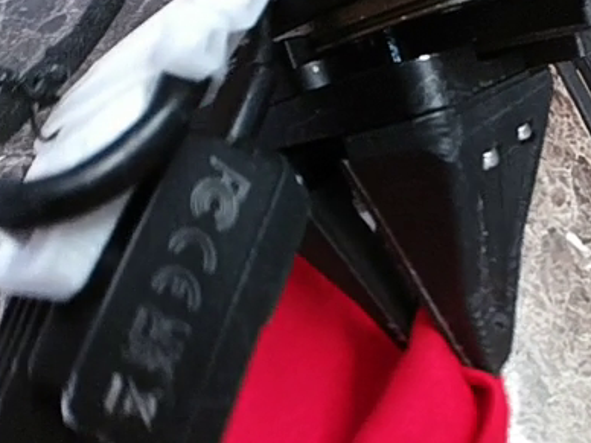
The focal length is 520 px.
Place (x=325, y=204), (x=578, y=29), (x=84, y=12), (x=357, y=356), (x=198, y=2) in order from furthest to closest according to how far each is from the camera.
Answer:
(x=84, y=12), (x=357, y=356), (x=325, y=204), (x=578, y=29), (x=198, y=2)

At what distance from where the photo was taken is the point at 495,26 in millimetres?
83

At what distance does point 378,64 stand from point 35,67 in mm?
210

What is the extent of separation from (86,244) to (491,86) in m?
0.074

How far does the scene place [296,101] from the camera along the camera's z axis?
9.2cm

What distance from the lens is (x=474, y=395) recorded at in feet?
0.389

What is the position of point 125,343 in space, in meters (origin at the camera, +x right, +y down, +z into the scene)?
(-0.017, 0.012, 0.050)

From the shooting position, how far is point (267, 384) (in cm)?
14.1

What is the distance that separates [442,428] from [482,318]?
27mm

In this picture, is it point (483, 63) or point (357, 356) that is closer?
point (483, 63)

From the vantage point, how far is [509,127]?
0.319 ft

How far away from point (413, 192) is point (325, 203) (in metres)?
0.025

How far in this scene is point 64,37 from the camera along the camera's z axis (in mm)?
242

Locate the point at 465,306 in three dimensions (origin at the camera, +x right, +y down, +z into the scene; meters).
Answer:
(0.036, 0.018, 0.107)

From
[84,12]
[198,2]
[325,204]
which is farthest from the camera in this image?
[84,12]

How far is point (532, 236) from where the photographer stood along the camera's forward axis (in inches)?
6.53

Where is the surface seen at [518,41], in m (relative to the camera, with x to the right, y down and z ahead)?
(0.039, -0.033, 0.084)

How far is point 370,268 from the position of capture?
0.117 m

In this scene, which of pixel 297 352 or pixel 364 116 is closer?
pixel 364 116

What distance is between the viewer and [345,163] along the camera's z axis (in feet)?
0.299

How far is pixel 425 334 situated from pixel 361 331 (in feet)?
0.098

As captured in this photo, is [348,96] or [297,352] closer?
[348,96]

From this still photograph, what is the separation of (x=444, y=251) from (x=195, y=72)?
6.2 cm
